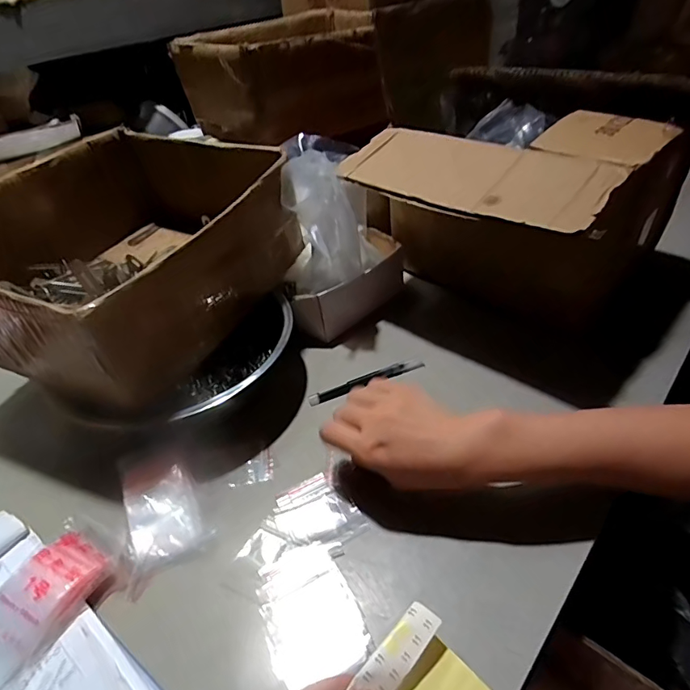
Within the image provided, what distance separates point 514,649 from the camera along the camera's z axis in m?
0.298

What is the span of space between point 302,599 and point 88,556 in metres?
0.173

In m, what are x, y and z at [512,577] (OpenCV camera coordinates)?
(0.129, 0.178, 0.332)

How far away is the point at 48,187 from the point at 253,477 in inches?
16.28

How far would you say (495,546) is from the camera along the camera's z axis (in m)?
0.350

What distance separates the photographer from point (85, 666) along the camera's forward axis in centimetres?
31.0

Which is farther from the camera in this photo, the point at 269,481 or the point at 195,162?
the point at 195,162

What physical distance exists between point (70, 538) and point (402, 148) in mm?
505

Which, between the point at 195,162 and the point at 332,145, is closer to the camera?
the point at 195,162

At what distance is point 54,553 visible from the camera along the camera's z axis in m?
0.360

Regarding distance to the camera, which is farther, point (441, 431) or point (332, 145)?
point (332, 145)

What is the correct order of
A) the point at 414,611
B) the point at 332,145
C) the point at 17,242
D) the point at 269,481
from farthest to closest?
1. the point at 332,145
2. the point at 17,242
3. the point at 269,481
4. the point at 414,611

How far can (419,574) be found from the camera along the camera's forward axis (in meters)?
0.343

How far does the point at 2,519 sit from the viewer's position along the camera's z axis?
39.5 cm

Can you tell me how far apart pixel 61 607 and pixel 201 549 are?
10.1 cm

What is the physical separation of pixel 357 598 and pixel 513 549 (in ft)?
0.423

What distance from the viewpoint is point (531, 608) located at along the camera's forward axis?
1.034ft

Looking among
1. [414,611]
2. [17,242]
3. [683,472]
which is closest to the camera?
[414,611]

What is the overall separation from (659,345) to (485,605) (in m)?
0.371

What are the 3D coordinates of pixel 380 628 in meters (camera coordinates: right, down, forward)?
(0.027, 0.206, 0.315)

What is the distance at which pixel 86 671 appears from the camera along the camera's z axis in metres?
0.307

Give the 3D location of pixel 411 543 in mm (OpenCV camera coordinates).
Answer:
(56, 164, 363)

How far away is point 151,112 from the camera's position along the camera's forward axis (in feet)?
3.123
